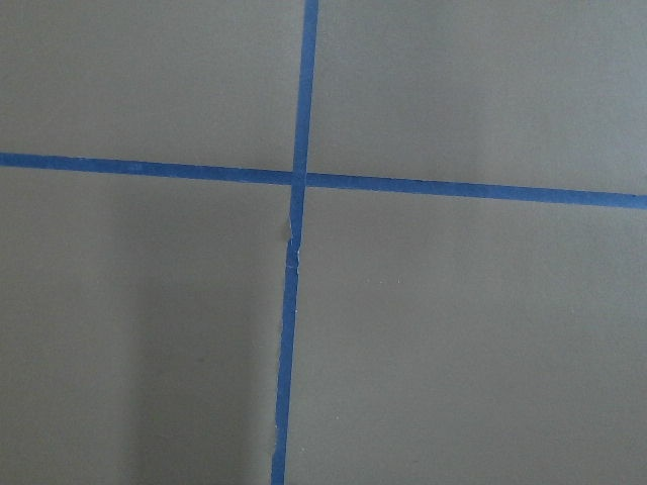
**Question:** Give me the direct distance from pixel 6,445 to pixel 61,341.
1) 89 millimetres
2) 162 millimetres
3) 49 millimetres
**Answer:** 1

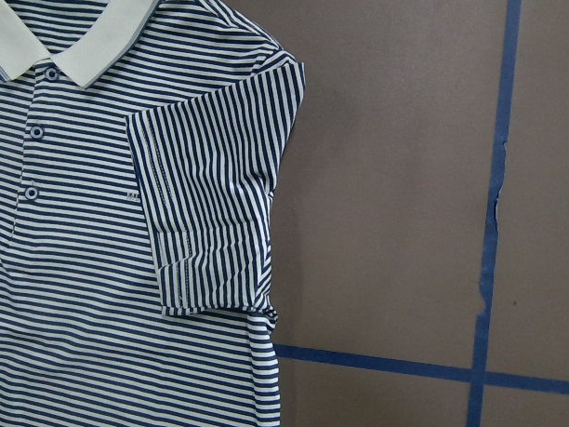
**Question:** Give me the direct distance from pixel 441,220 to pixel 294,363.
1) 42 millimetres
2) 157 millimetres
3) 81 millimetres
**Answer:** 2

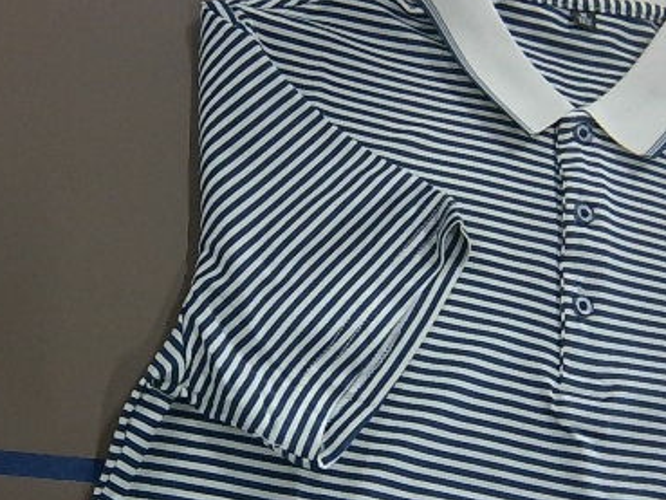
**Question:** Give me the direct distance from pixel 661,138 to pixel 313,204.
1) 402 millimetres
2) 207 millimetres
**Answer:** 2

